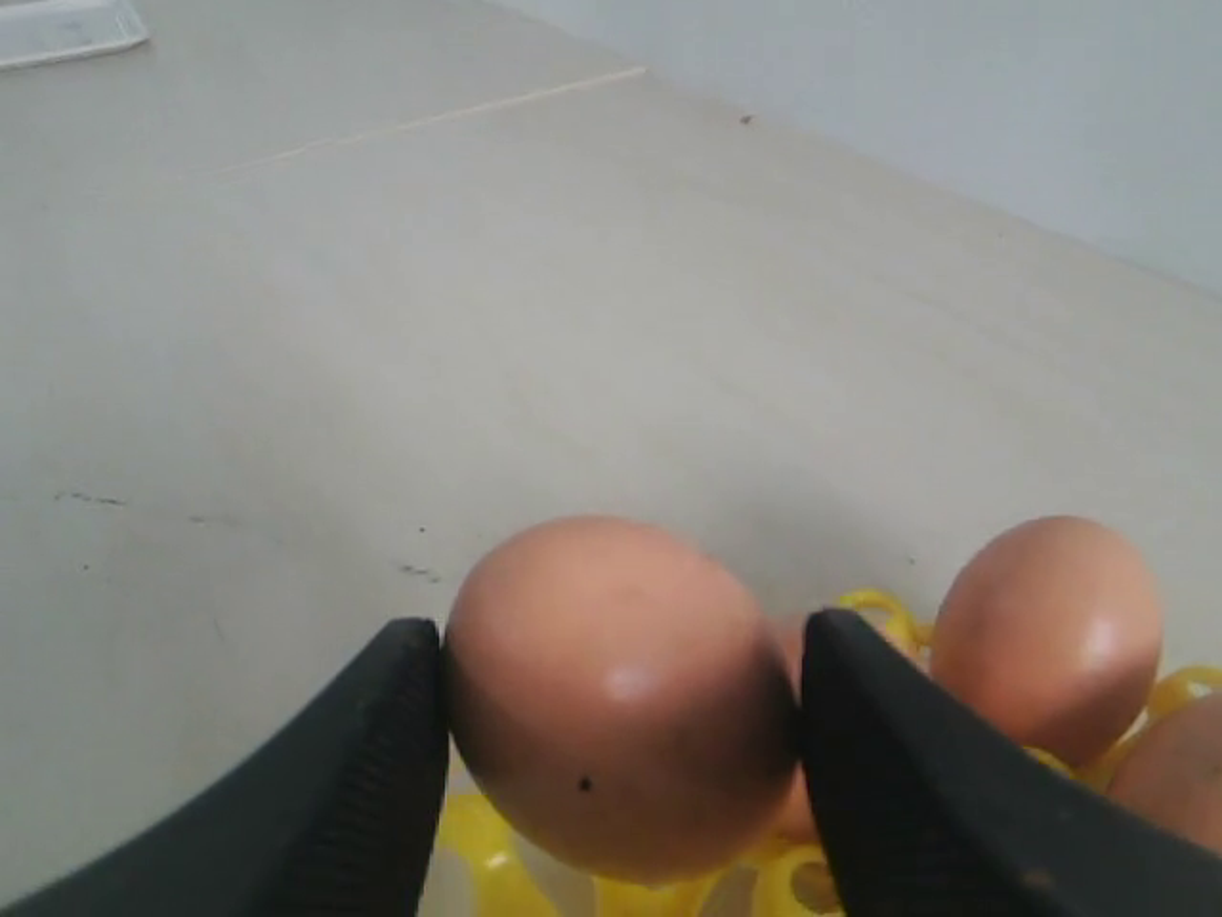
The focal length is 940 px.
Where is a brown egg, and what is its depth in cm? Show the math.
Position in the image: (621, 698)
Edges: (620, 520), (620, 877)
Span in pixels = 877 − 520 = 357 px
Actual span ≈ 4.1 cm
Distance from the camera = focal length × actual span ÷ span in pixels = 940 × 4.1 ÷ 357 = 10.8 cm
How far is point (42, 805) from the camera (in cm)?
23.0
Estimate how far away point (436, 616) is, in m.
0.275
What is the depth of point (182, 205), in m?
0.505
